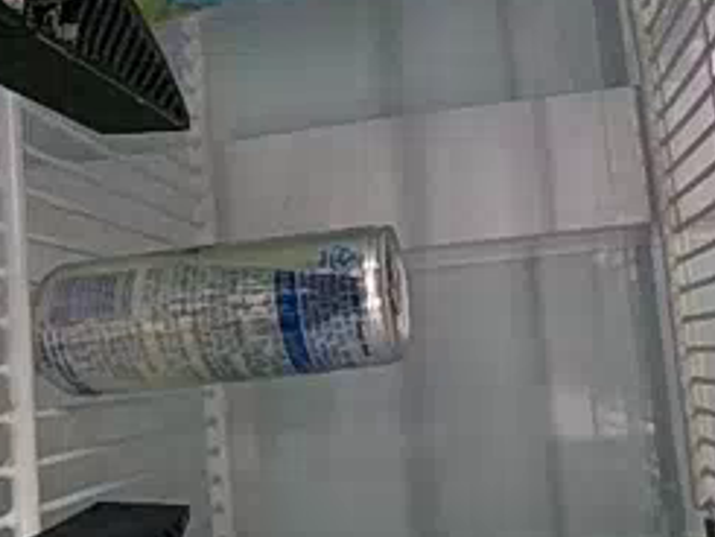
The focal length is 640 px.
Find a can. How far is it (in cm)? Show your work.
Position in the image: (232, 310)
Endpoints: (214, 247), (230, 381)
Size in the image = √((230 − 214)² + (381 − 247)²) = 135 px
Actual size ≈ 4.8 cm
Distance from the camera = focal length × actual size ÷ size in the image = 640 × 4.8 ÷ 135 = 22.8 cm
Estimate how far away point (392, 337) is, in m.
0.22
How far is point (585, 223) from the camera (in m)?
0.38
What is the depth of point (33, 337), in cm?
22.9
